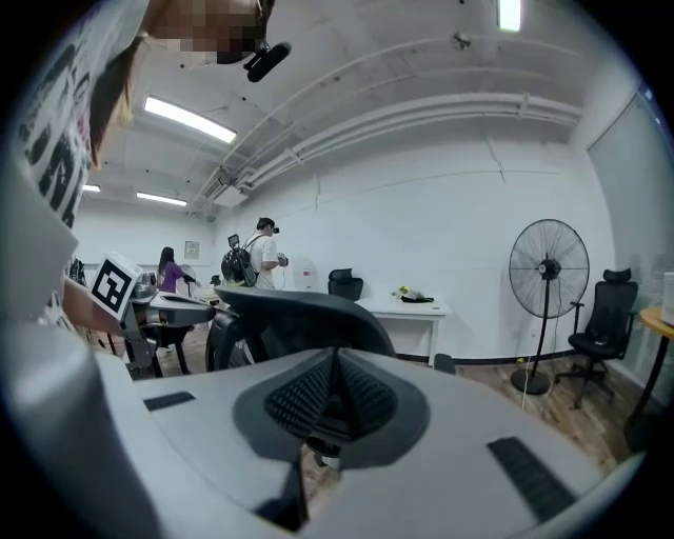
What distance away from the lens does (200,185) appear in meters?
3.045

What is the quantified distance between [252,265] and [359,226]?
1.404 meters

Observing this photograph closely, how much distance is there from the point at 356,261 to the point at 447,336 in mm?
1417

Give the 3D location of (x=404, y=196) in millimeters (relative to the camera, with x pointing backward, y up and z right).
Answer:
(-1765, 890, 821)

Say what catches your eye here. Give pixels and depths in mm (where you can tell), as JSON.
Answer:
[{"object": "backrest", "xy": [306, 313]}, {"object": "white desk", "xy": [405, 311], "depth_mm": 1232}]

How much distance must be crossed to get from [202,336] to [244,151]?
142.07 inches

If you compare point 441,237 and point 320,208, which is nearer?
point 441,237

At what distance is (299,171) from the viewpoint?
8.733ft

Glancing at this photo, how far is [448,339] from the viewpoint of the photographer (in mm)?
1480

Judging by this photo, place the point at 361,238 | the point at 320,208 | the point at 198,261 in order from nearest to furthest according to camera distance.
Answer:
the point at 361,238 → the point at 320,208 → the point at 198,261

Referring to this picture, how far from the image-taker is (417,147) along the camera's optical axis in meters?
1.681

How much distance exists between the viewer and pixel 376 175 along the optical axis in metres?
1.955

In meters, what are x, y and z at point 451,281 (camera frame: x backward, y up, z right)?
(-1.496, -0.143, 1.222)

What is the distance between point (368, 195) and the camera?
2001mm

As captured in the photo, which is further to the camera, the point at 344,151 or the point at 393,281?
the point at 344,151

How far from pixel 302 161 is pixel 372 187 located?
114.0 centimetres

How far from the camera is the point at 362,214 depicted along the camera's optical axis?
6.662 ft

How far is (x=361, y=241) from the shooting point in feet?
6.640
